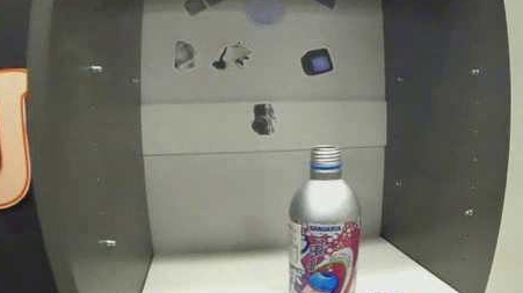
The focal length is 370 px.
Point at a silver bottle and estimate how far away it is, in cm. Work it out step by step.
Position in the image: (324, 248)
Opposite edges: (290, 239), (359, 240)
Size in the image = sqrt((359 - 290)**2 + (240 - 239)**2) = 69 px
Actual size ~ 6.1 cm
Distance from the camera = focal length * actual size / size in the image = 370 * 6.1 / 69 = 32.7 cm
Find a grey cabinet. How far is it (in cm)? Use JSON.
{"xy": [86, 178], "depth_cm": 26.6}
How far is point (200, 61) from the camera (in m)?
0.508
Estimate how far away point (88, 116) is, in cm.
27.8
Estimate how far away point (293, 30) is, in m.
0.533
